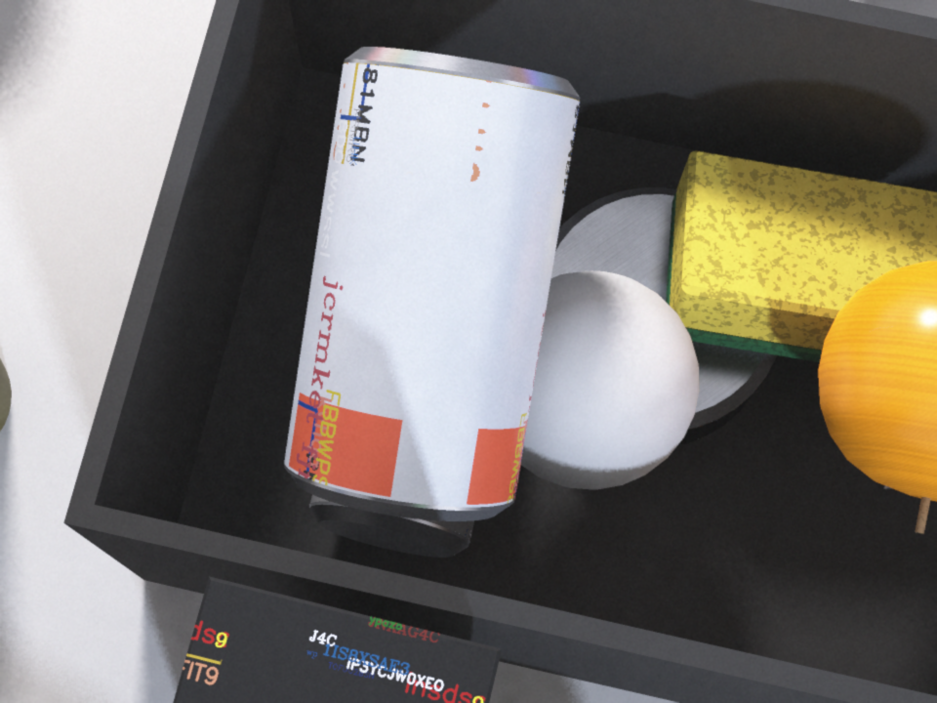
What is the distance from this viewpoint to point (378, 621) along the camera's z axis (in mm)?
362

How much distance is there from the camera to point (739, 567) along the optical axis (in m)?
0.564

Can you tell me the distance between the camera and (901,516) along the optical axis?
1.867 feet

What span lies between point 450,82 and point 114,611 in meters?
0.235

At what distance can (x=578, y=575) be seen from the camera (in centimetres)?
56.3

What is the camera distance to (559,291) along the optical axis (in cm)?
49.4

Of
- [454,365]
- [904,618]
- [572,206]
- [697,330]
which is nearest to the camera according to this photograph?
[454,365]

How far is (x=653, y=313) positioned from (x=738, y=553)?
0.115 meters

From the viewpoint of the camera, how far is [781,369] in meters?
0.582

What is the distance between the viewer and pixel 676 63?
54.0cm

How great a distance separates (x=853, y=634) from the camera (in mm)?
559

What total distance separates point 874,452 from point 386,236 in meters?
0.148

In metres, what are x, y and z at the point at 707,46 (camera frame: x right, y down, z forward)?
(0.075, -0.096, 0.524)

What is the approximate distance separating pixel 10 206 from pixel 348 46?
0.135 meters

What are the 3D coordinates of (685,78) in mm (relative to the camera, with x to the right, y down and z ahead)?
(72, -90, 549)

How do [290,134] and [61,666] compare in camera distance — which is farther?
[290,134]

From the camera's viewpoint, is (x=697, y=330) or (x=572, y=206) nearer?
(x=697, y=330)

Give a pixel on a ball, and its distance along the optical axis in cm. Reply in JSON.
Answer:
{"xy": [608, 383], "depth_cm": 47.8}
